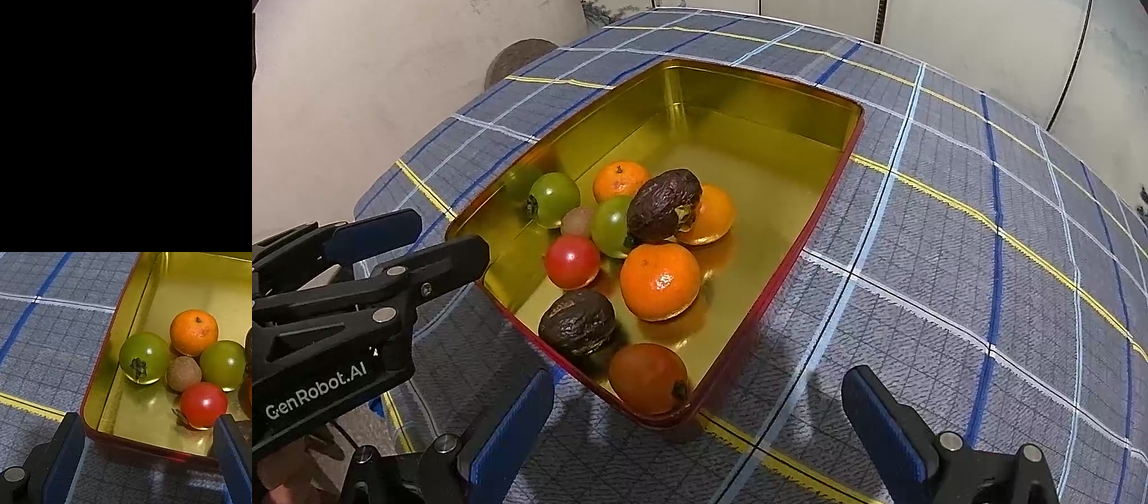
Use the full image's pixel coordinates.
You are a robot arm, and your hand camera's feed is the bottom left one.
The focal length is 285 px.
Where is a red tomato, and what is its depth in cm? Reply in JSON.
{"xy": [203, 404], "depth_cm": 17.4}
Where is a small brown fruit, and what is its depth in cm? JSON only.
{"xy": [184, 374], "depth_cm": 19.2}
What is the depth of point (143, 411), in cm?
20.0
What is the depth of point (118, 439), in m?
0.138
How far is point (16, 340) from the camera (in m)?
0.244
